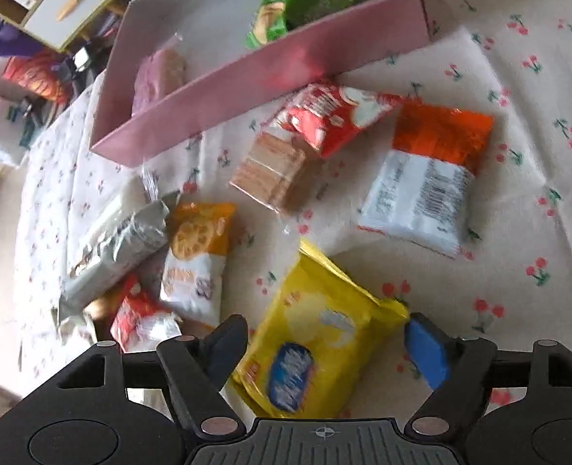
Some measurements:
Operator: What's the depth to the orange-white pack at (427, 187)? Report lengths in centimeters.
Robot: 15.5
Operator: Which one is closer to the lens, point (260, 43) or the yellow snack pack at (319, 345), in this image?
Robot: yellow snack pack at (319, 345)
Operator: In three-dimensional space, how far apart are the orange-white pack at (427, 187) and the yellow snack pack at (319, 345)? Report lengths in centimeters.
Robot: 8.6
